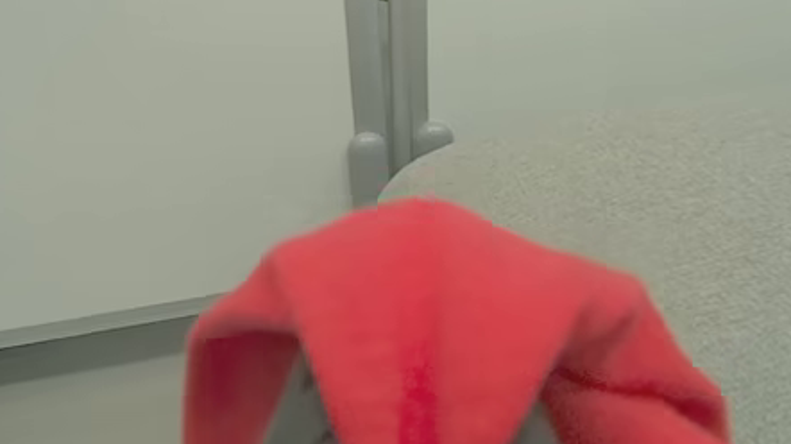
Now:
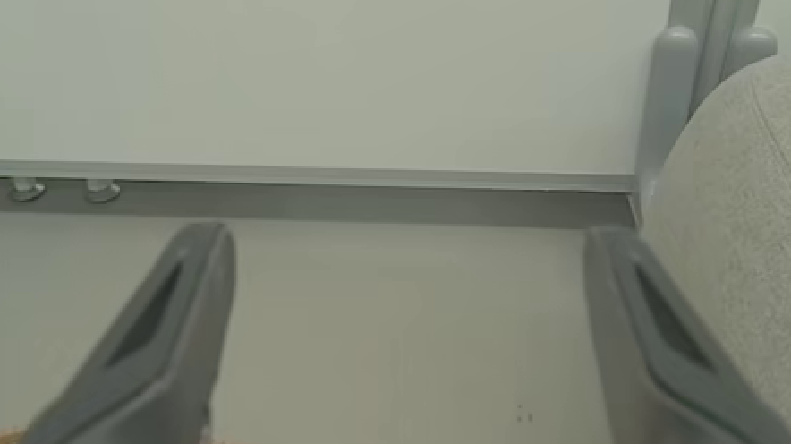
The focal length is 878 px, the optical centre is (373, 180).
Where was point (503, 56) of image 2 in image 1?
[214, 183]
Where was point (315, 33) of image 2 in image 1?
[25, 191]
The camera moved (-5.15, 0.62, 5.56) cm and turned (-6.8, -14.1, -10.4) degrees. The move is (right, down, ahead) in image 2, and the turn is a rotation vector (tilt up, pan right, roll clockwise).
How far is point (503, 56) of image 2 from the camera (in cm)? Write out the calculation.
Match in image 1: (214, 183)
Lens distortion: small
Without the rotation = (214, 183) rotated by (6.8, 14.1, 10.4) degrees = (442, 70)
Parallax in x = 442 − 503 = -61 px
Pixels from centre = 442 − 373 = 69 px
Depth = (focal length × move right − pixels from centre × move ahead) / parallax = (878 × (-5.15) − 69 × 5.56) / (-61) = (-4521.7 − 383.64) / (-61) = -4905.34 / (-61) = 80.4 cm
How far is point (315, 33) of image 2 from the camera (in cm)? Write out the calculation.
Match in image 1: (25, 191)
Lens distortion: small
Without the rotation = (25, 191) rotated by (6.8, 14.1, 10.4) degrees = (267, 48)
Parallax in x = 267 − 315 = -48 px
Pixels from centre = 267 − 373 = -106 px
Depth = (focal length × move right − pixels from centre × move ahead) / parallax = (878 × (-5.15) − (-106) × 5.56) / (-48) = (-4521.7 − (-589.36)) / (-48) = -3932.34 / (-48) = 81.9 cm
